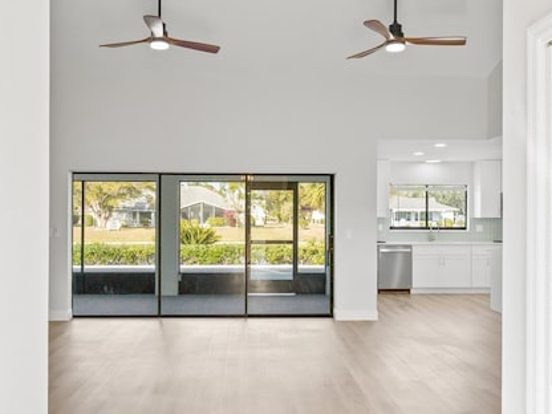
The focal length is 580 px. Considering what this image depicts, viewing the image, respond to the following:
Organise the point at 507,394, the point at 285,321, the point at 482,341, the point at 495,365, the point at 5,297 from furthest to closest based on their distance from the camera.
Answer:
the point at 285,321
the point at 482,341
the point at 495,365
the point at 507,394
the point at 5,297

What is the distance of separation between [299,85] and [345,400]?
461 cm

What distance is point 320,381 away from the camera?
4773 mm

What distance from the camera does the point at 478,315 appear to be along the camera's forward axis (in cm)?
813

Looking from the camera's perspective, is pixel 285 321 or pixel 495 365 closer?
pixel 495 365

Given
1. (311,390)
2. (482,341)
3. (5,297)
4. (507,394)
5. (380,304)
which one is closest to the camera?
(5,297)

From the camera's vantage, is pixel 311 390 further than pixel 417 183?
No

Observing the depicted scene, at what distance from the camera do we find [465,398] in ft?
14.2

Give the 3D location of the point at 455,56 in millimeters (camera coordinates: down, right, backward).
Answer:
(-1910, 2280, -7401)

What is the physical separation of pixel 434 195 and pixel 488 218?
1.09 meters

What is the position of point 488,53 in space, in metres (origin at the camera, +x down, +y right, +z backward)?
(-1.92, 2.67, -7.32)

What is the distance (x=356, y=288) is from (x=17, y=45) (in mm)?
6382

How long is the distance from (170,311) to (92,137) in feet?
8.37

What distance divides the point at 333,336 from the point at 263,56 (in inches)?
142

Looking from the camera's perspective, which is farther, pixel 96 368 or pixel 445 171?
pixel 445 171

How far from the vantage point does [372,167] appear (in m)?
7.78

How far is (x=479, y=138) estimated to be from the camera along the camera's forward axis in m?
7.88

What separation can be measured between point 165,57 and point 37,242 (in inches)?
225

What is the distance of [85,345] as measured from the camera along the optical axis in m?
6.12

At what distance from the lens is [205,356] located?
5652 millimetres

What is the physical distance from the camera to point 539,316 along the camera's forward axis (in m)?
2.10

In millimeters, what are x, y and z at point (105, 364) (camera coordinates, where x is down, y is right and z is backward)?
(1455, -1578, -5325)

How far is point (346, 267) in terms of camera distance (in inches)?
305
